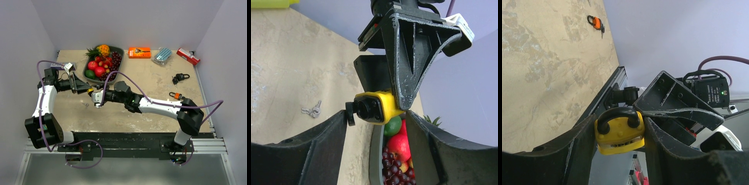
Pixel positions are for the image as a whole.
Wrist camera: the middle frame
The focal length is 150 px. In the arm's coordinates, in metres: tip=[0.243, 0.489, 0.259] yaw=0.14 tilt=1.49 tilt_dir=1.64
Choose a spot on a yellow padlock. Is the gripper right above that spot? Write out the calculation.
Yellow padlock: at (376, 106)
Spot straight below the gripper: (376, 112)
Offset right in the picture ≈ -0.014 m
Offset up in the picture ≈ -0.004 m
Picture right, in the arm's axes = (cos(yaw), sin(yaw)) = (cos(0.14), sin(0.14)) = (0.990, 0.140)
Picture up, in the arm's axes = (-sin(yaw), cos(yaw)) = (-0.140, 0.990)
Move = offset right × picture right + offset up × picture up = -0.014 × (0.990, 0.140) + (-0.004) × (-0.140, 0.990) = (-0.013, -0.006) m
Goal = tip + move = (0.243, 0.489) + (-0.013, -0.006) = (0.230, 0.483) m
Length of the move = √((-0.013)² + (-0.006)²) = 0.014 m
Lined up (within 0.02 m)? 0.014 < 0.02, so yes
